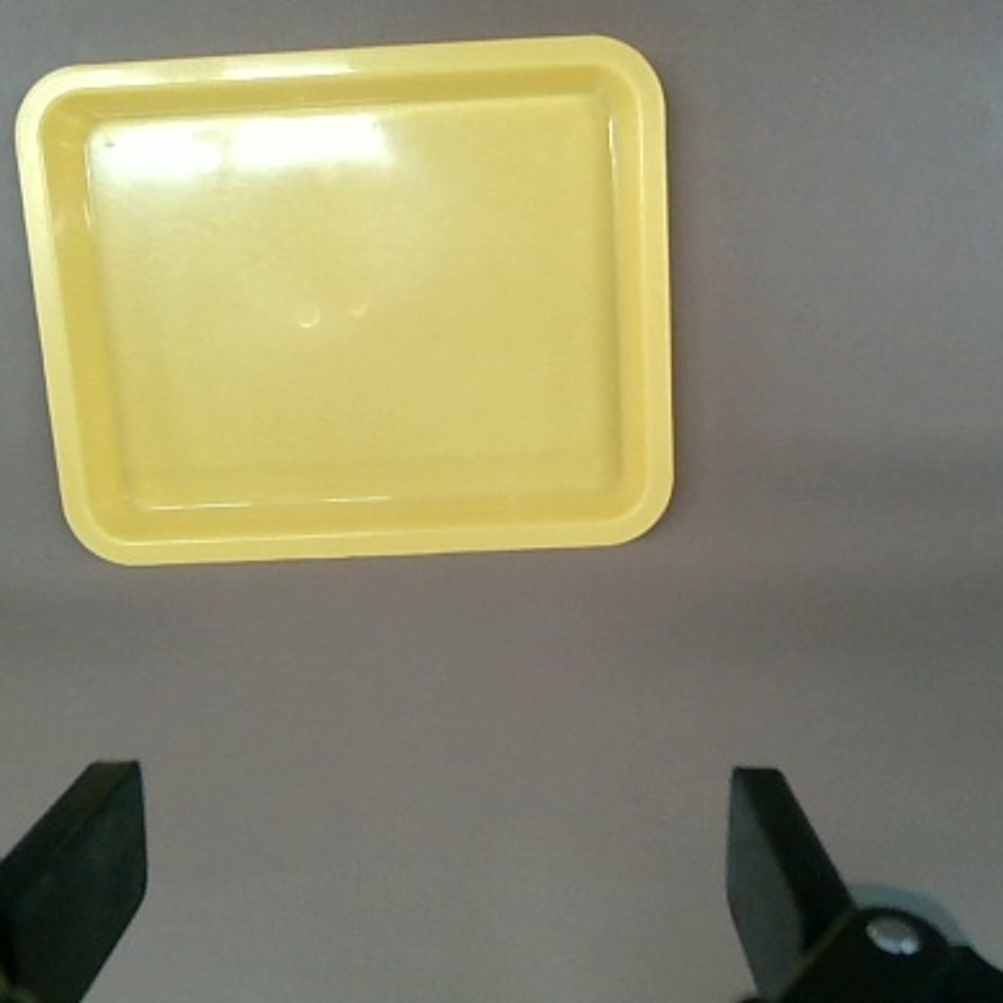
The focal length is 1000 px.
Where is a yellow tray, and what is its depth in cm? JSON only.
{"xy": [348, 289], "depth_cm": 54.6}
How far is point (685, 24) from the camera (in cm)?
52.1
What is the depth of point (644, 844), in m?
0.593
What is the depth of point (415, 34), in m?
0.525
